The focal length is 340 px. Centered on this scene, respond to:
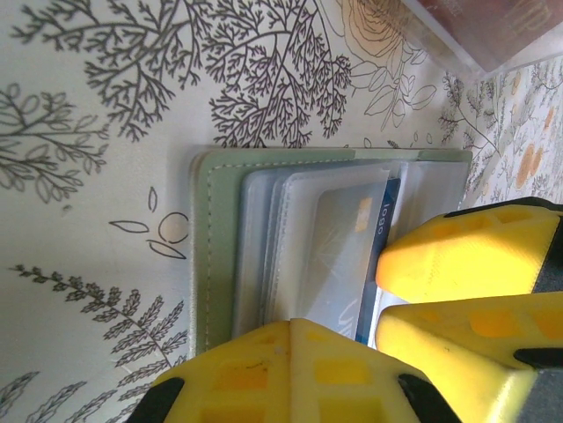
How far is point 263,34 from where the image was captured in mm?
77

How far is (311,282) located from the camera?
0.332 feet

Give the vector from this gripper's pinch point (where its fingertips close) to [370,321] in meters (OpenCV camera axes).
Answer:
(0.034, 0.011, 0.048)

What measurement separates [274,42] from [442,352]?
83mm

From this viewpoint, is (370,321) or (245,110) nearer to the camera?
(245,110)

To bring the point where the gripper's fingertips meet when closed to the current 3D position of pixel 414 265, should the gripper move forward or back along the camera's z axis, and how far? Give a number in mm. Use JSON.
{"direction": "forward", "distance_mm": 36}

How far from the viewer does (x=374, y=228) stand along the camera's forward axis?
122 mm

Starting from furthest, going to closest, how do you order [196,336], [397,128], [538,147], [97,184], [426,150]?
[538,147], [426,150], [397,128], [196,336], [97,184]

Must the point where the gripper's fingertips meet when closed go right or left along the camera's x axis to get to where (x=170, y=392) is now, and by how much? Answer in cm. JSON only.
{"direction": "left", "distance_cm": 2.2}

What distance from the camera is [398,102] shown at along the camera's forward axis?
0.123 meters

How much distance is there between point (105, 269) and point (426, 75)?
0.128m

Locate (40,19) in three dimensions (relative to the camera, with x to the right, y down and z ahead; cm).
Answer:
(-3.6, -2.8, 5.0)

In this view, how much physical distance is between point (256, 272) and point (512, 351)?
5.9 centimetres

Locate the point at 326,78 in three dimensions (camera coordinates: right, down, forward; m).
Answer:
(0.012, -0.037, 0.095)

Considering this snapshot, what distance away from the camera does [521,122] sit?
244mm

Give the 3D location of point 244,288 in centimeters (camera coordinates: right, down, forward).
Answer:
(-1.0, 1.9, 8.4)

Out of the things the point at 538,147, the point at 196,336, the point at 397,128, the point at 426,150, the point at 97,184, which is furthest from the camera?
the point at 538,147

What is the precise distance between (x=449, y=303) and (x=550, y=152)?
0.355 metres

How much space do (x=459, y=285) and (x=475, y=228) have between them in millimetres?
22

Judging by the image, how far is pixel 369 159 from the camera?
11.9 centimetres

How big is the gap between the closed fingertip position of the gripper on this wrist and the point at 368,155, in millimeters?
65

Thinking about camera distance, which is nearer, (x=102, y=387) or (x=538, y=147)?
(x=102, y=387)

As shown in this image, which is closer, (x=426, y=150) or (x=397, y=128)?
(x=397, y=128)

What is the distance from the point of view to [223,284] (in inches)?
3.28

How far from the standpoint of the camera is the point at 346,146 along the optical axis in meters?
0.109

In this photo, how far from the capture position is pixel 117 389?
0.248 feet

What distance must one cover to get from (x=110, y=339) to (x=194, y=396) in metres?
0.025
